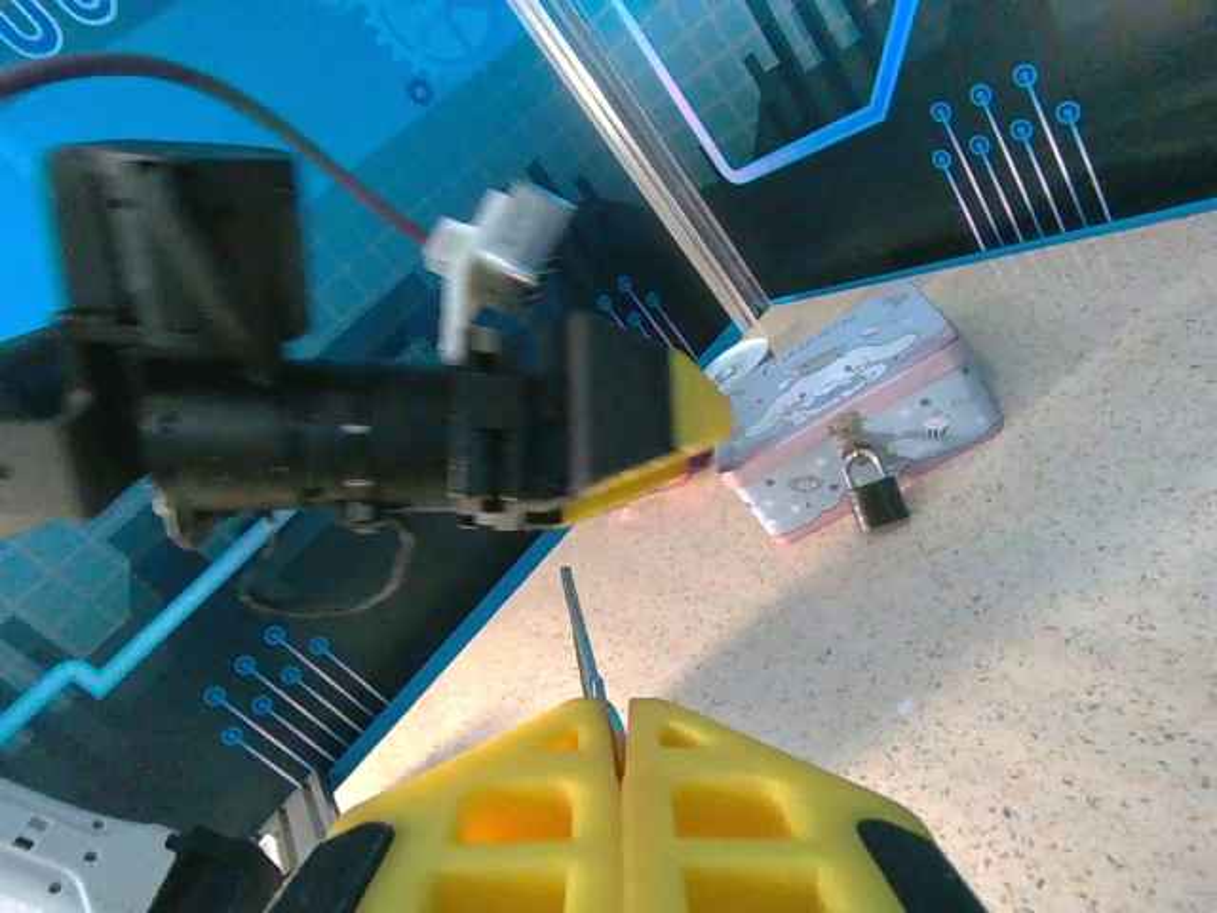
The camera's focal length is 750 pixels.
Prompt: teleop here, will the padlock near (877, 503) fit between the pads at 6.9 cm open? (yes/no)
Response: yes

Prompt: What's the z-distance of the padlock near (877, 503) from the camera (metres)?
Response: The depth is 0.469 m.

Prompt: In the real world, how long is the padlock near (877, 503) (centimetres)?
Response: It's 5.4 cm long.

